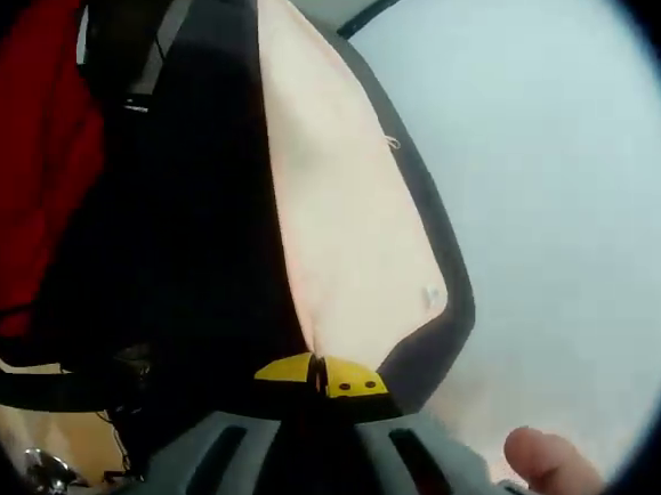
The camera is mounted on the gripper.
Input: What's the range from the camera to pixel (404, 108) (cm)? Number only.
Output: 70.1
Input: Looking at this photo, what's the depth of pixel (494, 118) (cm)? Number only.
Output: 49.9
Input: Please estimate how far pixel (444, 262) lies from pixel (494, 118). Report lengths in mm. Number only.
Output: 468
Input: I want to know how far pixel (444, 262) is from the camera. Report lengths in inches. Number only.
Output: 18.2
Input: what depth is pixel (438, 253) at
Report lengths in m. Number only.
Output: 0.453
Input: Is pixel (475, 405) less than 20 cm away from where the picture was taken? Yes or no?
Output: No
